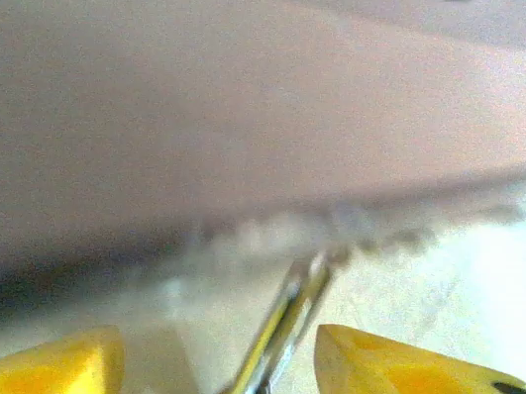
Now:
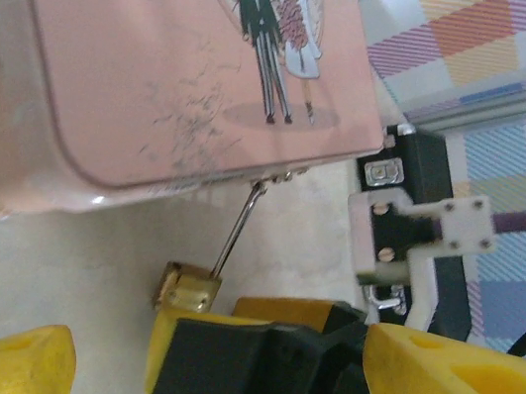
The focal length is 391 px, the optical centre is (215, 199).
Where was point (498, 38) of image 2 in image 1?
out of view
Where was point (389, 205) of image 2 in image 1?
moved
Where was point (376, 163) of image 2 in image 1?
out of view
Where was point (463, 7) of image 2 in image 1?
out of view
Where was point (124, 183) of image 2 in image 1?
moved
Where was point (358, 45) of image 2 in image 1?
out of view
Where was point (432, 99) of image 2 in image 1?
out of view
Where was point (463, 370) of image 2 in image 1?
on the gripper
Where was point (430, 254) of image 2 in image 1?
moved
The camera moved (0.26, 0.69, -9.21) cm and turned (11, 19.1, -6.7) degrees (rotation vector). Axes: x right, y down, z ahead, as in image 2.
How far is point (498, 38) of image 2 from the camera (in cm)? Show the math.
Same point in image 1: out of view, so can't triangulate
Depth by eye ≈ 54.3 cm
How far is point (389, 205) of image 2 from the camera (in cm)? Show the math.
Same point in image 1: it moved, so can't triangulate
Depth by eye ≈ 15.6 cm
